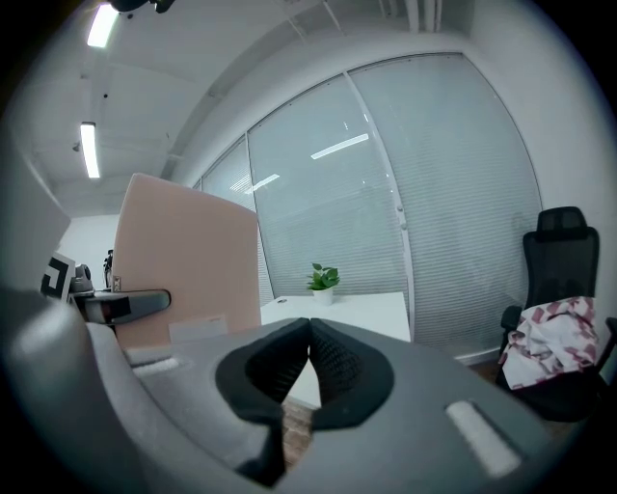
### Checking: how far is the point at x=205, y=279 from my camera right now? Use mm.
201 mm

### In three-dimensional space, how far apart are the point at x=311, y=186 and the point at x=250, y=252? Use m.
0.833 m

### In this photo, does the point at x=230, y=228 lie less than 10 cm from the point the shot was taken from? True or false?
false

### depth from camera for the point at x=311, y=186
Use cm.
98.7 cm

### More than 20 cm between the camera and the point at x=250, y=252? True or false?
true

